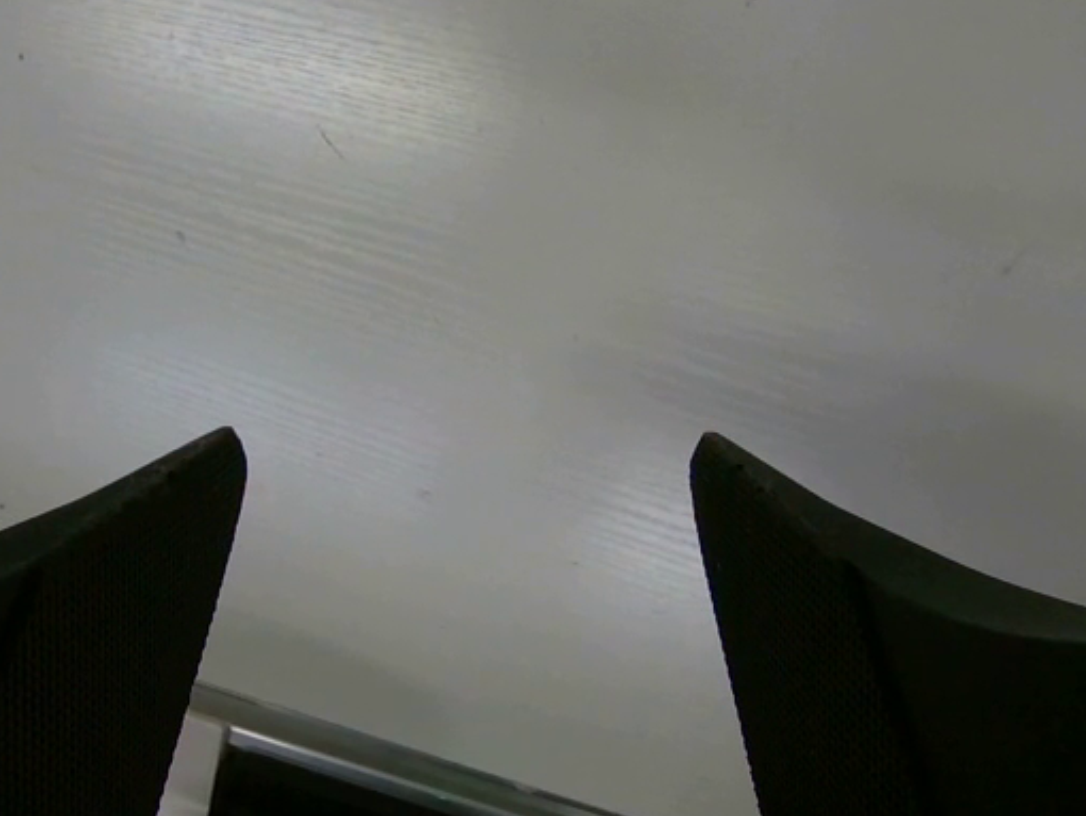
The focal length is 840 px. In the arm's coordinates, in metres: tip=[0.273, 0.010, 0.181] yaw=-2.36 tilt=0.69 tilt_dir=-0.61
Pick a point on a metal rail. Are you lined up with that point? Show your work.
Metal rail: at (437, 774)
Spot straight below the gripper: (550, 306)
Error right in the image ≈ -0.047 m
Error up in the image ≈ -0.208 m
Image right, in the arm's axes = (cos(yaw), sin(yaw)) = (cos(-2.36), sin(-2.36)) = (-0.710, -0.704)
Image up, in the arm's axes = (-sin(yaw), cos(yaw)) = (0.704, -0.710)
Move = error right * image right + error up * image up = -0.047 * (-0.710, -0.704) + (-0.208) * (0.704, -0.710) = (-0.113, 0.181) m
Goal = tip + move = (0.273, 0.010) + (-0.113, 0.181) = (0.160, 0.191) m
Length of the move = sqrt((-0.113)^2 + 0.181^2) = 0.213 m
Lined up (within 0.02 m)? 0.213 >= 0.02, so no
